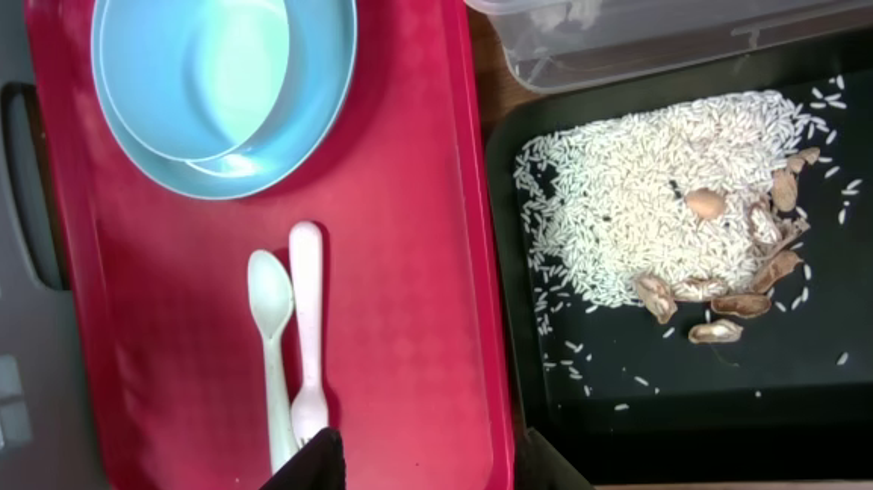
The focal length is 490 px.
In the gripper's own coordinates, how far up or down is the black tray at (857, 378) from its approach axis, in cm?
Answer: Shift 7.4cm down.
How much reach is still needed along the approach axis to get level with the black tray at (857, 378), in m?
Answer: 0.123m in the pointing direction.
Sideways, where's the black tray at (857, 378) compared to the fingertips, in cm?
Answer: Close to 20.7cm right.
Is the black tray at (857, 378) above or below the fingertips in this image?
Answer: In the image, the black tray at (857, 378) is above the fingertips.
